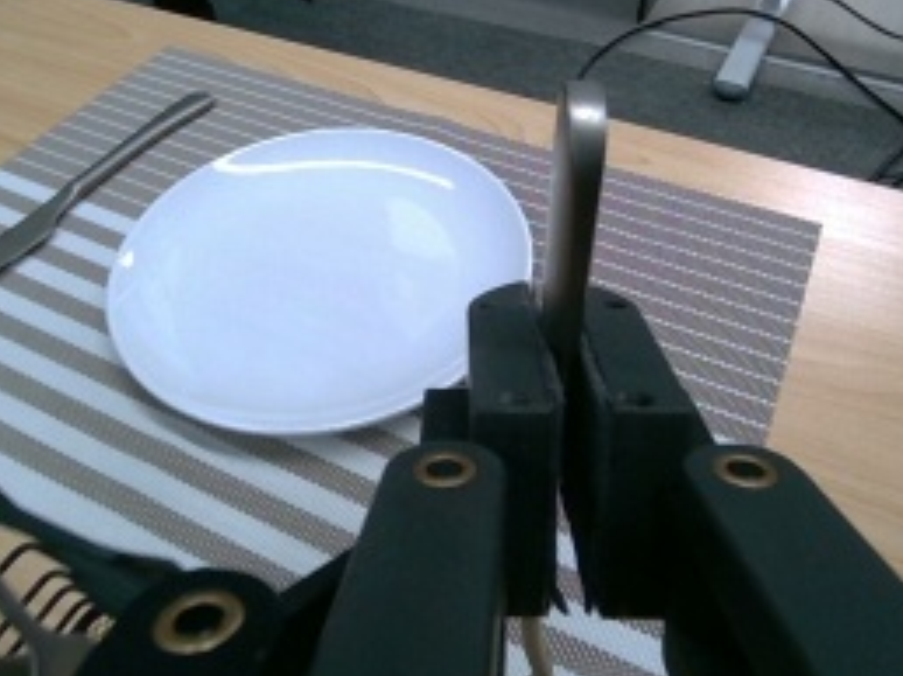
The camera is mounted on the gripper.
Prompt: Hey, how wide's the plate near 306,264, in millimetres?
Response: 191

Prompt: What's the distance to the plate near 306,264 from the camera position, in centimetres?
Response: 38.2

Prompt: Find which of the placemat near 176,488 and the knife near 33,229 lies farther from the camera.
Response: knife

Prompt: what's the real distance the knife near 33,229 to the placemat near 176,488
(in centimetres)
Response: 19.2

